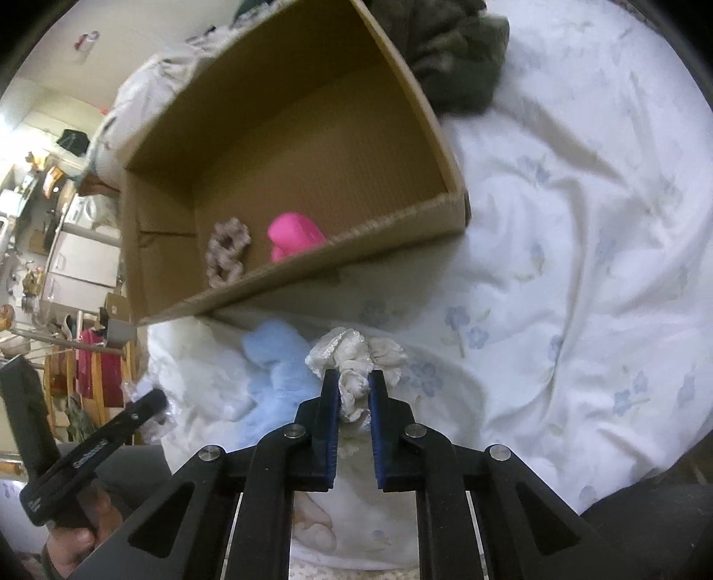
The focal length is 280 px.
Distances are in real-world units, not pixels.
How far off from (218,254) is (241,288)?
126 mm

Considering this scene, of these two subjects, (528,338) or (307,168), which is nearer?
(528,338)

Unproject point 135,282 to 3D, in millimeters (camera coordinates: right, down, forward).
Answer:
(-215, -27, 204)

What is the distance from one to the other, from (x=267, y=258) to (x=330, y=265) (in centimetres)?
9.0

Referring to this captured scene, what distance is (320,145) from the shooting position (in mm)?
204

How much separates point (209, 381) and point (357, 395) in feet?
0.687

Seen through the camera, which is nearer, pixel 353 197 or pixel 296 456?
pixel 296 456

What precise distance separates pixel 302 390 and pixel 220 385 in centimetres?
14.2

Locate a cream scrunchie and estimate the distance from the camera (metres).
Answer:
[357, 357], 0.131 metres

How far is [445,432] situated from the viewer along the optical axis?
149mm

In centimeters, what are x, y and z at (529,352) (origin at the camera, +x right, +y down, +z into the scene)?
(10.1, 2.5, 13.4)

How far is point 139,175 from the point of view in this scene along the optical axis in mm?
208

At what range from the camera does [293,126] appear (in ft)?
0.698

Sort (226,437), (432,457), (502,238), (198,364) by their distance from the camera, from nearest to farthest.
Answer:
(432,457)
(502,238)
(226,437)
(198,364)

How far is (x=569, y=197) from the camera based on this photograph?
0.132m

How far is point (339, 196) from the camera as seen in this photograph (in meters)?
0.201

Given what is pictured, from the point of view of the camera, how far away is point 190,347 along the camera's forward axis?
0.276 meters

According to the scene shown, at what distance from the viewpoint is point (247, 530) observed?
40 millimetres
